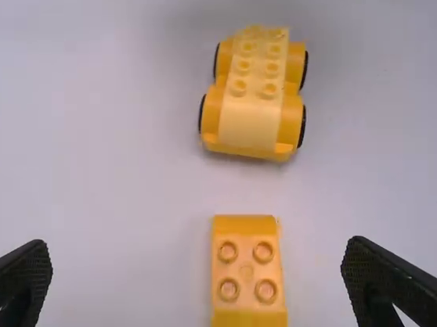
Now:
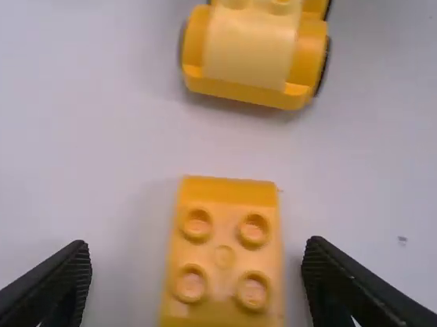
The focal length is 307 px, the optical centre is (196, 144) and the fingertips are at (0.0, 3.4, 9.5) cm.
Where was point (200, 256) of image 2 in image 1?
[232, 271]
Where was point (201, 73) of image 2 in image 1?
[216, 140]
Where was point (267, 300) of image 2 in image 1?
[276, 295]
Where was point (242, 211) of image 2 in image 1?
[255, 239]
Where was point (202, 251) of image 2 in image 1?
[232, 268]
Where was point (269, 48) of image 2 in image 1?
[263, 123]
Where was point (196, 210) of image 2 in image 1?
[225, 241]
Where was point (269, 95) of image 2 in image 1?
[265, 152]
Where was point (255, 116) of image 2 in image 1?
[255, 164]
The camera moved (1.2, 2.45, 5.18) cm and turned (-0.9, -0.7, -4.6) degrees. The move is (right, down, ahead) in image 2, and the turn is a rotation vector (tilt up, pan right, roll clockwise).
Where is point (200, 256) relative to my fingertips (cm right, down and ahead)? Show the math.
In image 1: (232, 271)
Lens distortion: small
Corrected for the turn = (232, 271) rotated by (0.9, 0.7, 4.6) degrees = (225, 268)
Parallax in x = 225 - 200 = 25 px
Pixels from centre = 225 - 196 = 29 px
Depth = (focal length * move right - pixels from centre * move ahead) / parallax = (307 * 1.2 - 29 * 5.18) / 25 = (368.4 - 150.22) / 25 = 218.18 / 25 = 8.7 cm
Right of the camera = (x - centre x) * depth / focal length = (200 - 196) * 8.7 / 307 = 0.1 cm
Down from the camera = (y - centre y) * depth / focal length = (256 - 144) * 8.7 / 307 = 3.2 cm
Offset = (right, down, depth) - fingertips = (0.1, 3.2, 8.7) - (0.0, 3.4, 9.5) = (0.1, -0.2, -0.8) cm
Between the fingers? yes
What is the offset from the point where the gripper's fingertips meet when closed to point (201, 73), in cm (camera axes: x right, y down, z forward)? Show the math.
In image 1: (216, 140)
Lens distortion: small
Corrected for the turn = (216, 140) rotated by (0.9, 0.7, 4.6) degrees = (220, 137)
Parallax in y = 137 - 73 = 64 px
Pixels from centre = 137 - 144 = -7 px
Depth = (focal length * move down - pixels from centre * move ahead) / parallax = (307 * 2.45 - (-7) * 5.18) / 64 = (752.15 - (-36.26)) / 64 = 788.41 / 64 = 12.3 cm
Right of the camera = (x - centre x) * depth / focal length = (201 - 196) * 12.3 / 307 = 0.2 cm
Down from the camera = (y - centre y) * depth / focal length = (73 - 144) * 12.3 / 307 = -2.8 cm
Offset = (right, down, depth) - fingertips = (0.2, -2.8, 12.3) - (0.0, 3.4, 9.5) = (0.2, -6.2, 2.8) cm
Between the fingers? no
